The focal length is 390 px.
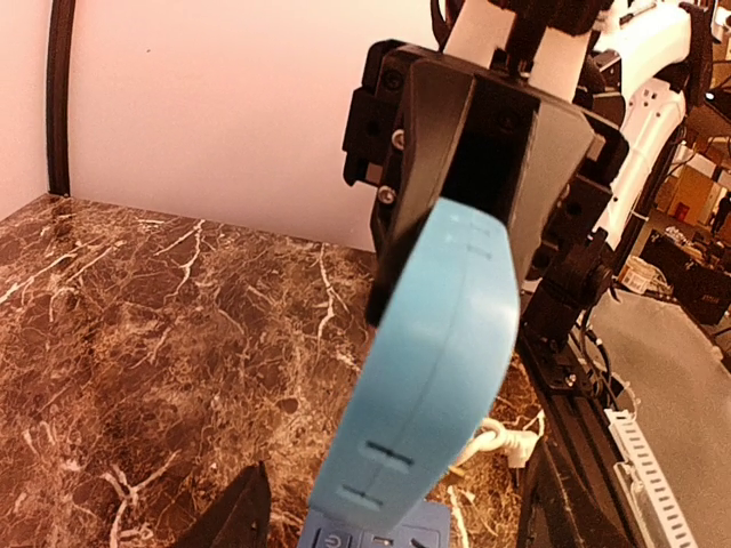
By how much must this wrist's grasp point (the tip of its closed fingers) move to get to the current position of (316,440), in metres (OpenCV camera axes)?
(-0.031, 0.066, 0.176)

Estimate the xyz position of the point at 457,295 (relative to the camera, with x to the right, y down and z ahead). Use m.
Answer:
(0.013, 0.002, 0.049)

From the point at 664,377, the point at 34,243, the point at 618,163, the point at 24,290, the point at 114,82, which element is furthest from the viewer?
the point at 114,82

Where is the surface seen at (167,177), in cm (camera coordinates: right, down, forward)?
(-30.4, -15.8, 56.9)

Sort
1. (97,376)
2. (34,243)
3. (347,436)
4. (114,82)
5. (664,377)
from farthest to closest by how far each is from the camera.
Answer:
1. (114,82)
2. (664,377)
3. (34,243)
4. (97,376)
5. (347,436)

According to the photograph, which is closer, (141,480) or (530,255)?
(530,255)

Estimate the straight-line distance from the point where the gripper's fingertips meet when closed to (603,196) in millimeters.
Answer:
123

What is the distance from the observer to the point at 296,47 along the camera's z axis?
1.552ft

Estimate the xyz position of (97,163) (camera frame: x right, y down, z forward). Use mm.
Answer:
(-445, -193, 556)

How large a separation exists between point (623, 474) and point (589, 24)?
36.7 cm

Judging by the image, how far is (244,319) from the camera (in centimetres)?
36.6

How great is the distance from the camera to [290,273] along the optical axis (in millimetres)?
454

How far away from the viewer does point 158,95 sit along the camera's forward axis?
1.648 ft

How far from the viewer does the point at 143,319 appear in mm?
328

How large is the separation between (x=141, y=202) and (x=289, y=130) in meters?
0.288

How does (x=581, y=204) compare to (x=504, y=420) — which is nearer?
(x=581, y=204)

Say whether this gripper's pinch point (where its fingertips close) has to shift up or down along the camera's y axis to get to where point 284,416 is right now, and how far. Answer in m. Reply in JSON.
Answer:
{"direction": "down", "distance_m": 0.052}

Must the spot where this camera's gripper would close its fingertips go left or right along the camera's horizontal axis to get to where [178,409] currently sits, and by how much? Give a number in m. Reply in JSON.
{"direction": "left", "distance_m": 0.133}

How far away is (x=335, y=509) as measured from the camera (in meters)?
0.060

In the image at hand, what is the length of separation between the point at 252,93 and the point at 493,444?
1.700 feet

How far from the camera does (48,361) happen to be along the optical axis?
0.822 ft

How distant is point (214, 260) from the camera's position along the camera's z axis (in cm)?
44.0

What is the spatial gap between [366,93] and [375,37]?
423mm

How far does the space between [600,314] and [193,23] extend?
0.757 metres

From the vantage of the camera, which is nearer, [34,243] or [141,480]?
[141,480]

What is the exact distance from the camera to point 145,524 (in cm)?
17.7

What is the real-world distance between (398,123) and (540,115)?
0.143 ft
